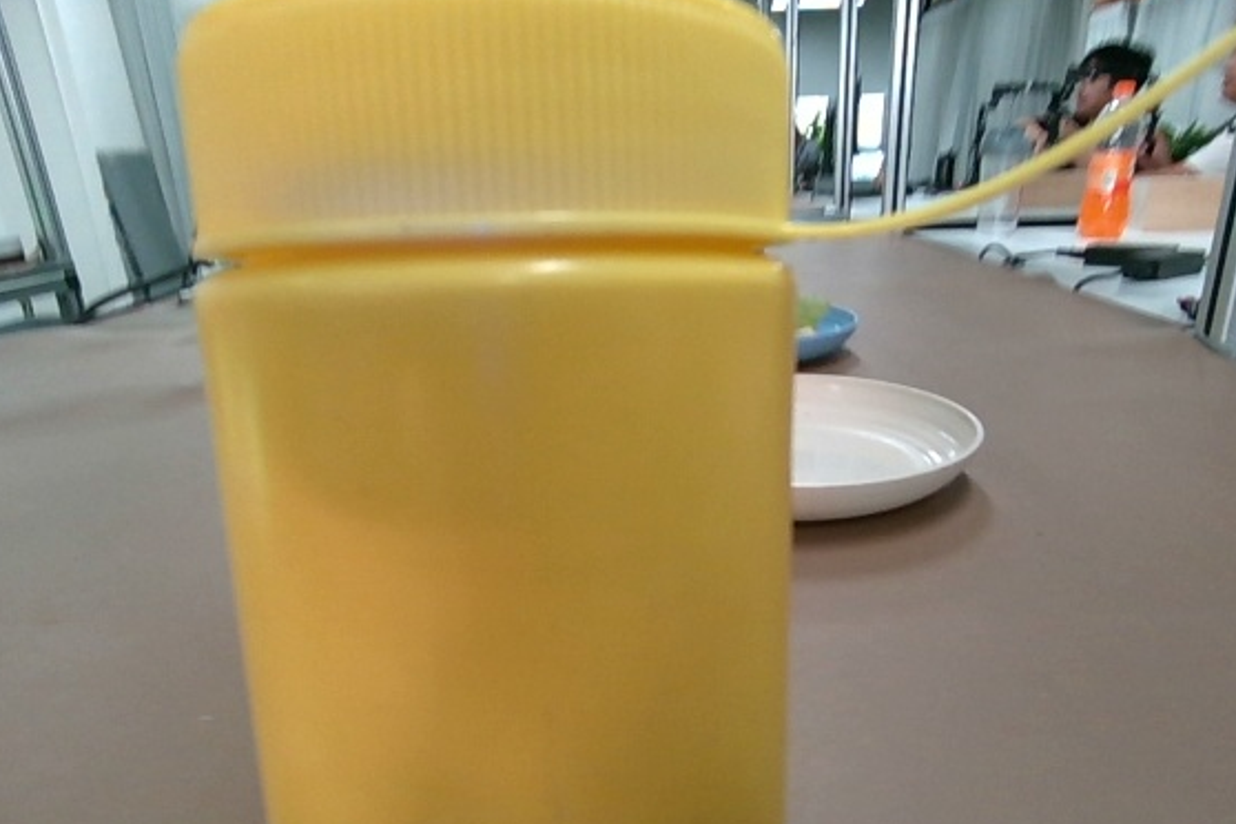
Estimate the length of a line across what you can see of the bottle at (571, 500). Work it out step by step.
True size ≈ 5.2 cm
Opposite edges: (222, 500), (787, 500)
Apparent size = 787 − 222 = 565 px
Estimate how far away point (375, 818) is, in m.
0.076
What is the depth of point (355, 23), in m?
0.064
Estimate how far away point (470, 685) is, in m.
0.071
